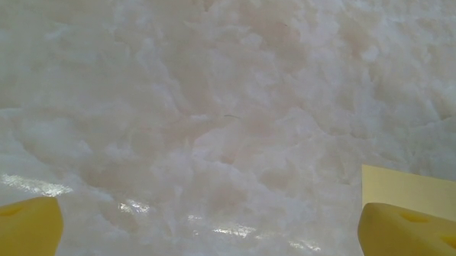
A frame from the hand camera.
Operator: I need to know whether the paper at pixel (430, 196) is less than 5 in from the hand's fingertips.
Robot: Nope
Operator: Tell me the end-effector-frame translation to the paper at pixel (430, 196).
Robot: Right: 8.2 in, then down: 5.1 in, then forward: 5.8 in
